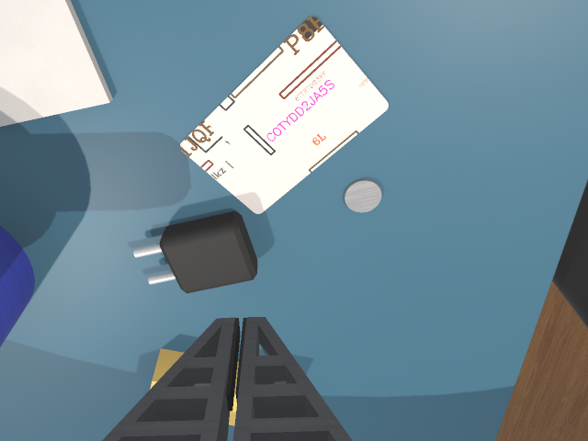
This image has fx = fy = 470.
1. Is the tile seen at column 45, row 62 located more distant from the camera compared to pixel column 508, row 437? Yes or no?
no
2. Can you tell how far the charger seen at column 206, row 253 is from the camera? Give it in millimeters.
233
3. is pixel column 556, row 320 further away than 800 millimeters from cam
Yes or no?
yes
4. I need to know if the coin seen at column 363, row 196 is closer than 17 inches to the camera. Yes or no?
yes
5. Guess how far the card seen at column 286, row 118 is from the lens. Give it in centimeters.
21.4
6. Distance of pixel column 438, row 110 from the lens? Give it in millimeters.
216
